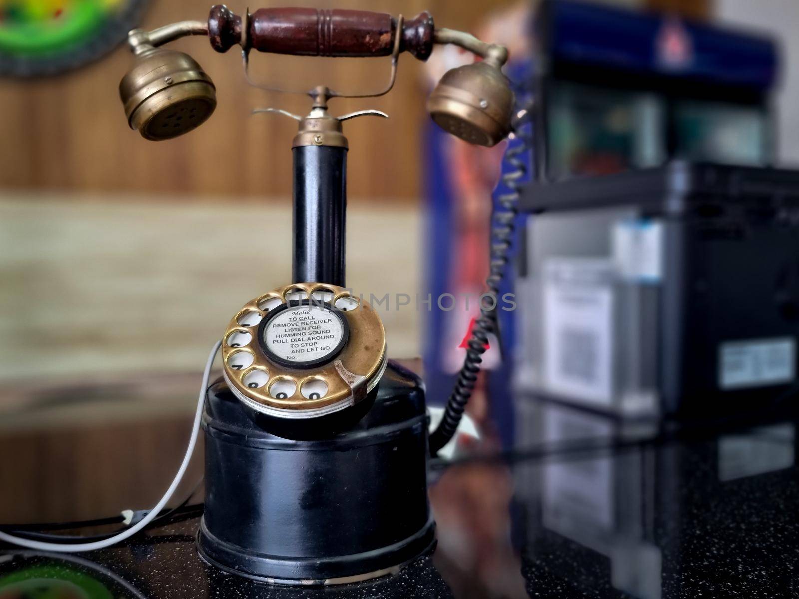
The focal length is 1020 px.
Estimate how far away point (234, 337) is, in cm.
50.8
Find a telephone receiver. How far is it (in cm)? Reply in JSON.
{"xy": [311, 34], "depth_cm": 52.1}
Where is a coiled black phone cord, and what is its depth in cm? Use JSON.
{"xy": [492, 283], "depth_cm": 58.5}
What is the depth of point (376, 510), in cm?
48.7
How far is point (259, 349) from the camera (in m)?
0.493
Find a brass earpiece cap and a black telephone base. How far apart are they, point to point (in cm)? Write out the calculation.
Brass earpiece cap: pixel (166, 94), depth ≈ 50.0 cm
Black telephone base: pixel (318, 490), depth ≈ 47.6 cm
Difference in the image plane ≈ 20.4 cm
Depth difference = 50.0 - 47.6 = 2.4 cm
Total distance = sqrt(difference in the image plane^2 + depth difference^2) = sqrt(20.4^2 + 2.4^2) = 20.5 cm
